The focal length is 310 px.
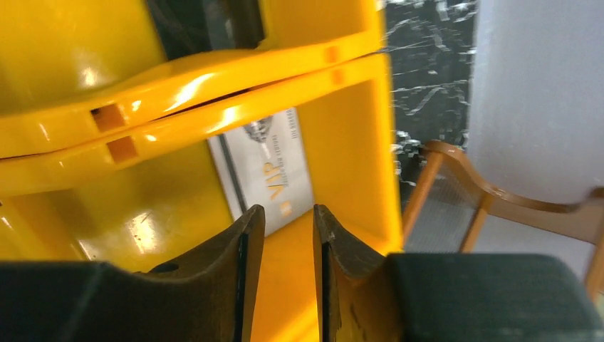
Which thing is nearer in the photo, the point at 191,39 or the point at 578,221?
the point at 191,39

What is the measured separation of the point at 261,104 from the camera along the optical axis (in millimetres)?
113

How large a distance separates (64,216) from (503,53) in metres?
0.442

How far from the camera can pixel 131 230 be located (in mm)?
165

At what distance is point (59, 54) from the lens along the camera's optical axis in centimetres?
13.1

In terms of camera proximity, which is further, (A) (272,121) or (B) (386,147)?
(A) (272,121)

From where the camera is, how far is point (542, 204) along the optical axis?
0.321 m

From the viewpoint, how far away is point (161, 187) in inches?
6.71

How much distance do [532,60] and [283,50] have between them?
355mm

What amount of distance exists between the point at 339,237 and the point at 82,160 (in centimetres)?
7.7

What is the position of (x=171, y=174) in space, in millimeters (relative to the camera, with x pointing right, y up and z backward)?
(-74, 0, -173)

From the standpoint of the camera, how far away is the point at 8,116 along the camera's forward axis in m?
0.076

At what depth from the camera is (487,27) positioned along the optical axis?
0.360m

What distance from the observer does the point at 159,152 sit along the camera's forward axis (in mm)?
95

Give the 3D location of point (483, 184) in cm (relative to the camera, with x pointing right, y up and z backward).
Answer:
(19.9, -1.1, -33.8)

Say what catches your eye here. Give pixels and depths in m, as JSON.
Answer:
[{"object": "silvery-grey credit card", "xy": [267, 167], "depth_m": 0.205}]

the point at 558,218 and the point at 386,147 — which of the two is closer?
the point at 386,147

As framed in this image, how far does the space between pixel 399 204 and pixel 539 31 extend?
0.242 meters
